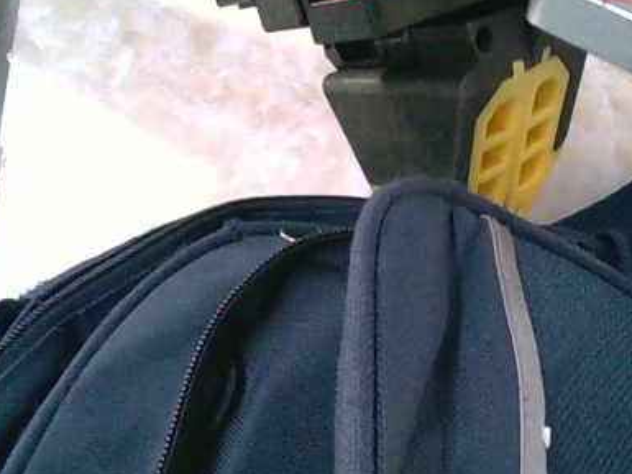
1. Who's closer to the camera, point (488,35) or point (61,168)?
point (488,35)
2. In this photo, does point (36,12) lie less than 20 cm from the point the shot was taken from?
no
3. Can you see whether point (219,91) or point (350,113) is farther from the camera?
point (219,91)
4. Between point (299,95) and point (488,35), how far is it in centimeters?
20.7 cm
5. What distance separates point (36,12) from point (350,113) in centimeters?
25.1 cm
